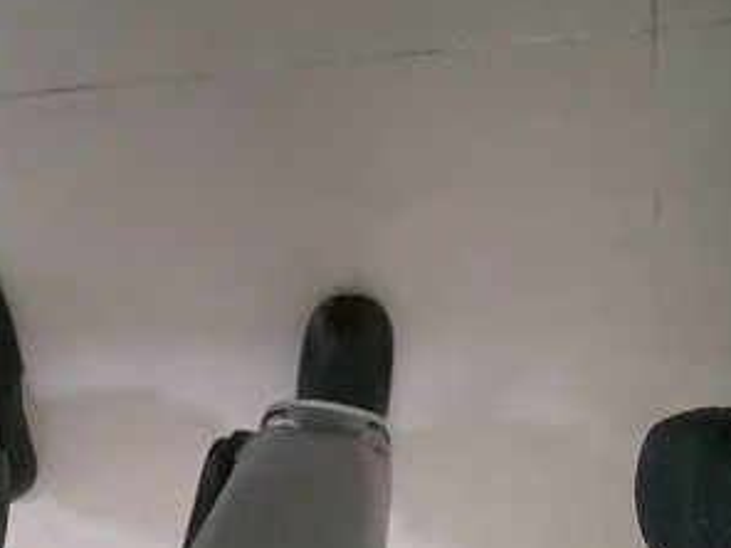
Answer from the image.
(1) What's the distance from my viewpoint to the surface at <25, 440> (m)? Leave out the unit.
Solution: 0.689
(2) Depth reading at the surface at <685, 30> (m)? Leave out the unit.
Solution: 0.672
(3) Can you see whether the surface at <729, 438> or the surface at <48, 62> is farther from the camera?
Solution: surface at <48, 62>
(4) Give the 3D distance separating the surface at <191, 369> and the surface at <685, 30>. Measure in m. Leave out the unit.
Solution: 0.387
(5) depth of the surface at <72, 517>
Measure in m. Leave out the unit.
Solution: 0.692
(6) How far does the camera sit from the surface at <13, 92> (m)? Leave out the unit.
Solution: 0.655
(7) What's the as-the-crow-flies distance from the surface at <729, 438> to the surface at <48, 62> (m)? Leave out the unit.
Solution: 0.631
